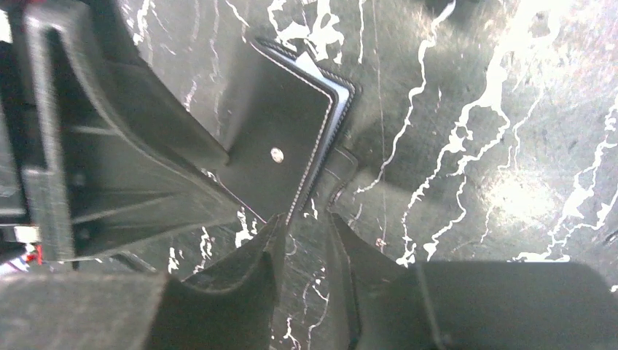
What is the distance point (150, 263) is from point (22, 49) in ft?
0.930

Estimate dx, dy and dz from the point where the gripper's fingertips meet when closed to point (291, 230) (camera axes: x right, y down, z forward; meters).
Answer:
(-0.012, 0.021, 0.096)

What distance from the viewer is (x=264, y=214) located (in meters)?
0.219

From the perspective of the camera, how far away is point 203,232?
0.290 metres

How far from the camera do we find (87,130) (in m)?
0.110

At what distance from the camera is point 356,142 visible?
20.0cm

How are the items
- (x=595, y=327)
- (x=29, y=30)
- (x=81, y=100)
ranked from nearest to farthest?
(x=595, y=327), (x=29, y=30), (x=81, y=100)

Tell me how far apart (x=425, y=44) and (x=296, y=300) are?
0.214 meters

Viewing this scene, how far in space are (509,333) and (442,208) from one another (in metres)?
0.173

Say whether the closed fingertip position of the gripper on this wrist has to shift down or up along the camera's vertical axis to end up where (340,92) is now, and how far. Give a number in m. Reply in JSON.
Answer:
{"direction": "up", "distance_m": 0.070}

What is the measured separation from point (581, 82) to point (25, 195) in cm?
24.2

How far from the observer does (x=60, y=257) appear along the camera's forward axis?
0.128 m

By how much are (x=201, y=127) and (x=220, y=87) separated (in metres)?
0.046

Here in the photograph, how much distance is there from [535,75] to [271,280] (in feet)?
0.507

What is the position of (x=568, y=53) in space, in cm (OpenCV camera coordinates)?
(11.8, -5.7, 14.3)

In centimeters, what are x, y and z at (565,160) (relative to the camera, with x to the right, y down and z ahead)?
(12.9, -0.9, 15.7)

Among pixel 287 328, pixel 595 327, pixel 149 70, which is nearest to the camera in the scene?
pixel 595 327

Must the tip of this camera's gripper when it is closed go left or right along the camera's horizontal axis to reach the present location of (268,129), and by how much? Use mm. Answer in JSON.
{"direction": "left", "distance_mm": 23}

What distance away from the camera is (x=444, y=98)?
17.1cm

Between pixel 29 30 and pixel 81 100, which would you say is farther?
pixel 81 100

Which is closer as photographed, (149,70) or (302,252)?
(149,70)

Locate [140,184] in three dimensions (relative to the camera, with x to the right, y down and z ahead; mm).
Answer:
(-75, 3, 140)

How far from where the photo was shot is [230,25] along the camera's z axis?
0.686 ft

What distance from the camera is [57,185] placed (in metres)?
0.111

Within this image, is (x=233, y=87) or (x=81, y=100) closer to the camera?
(x=81, y=100)

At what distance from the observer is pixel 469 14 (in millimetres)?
154

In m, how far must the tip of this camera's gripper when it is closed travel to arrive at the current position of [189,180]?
0.057
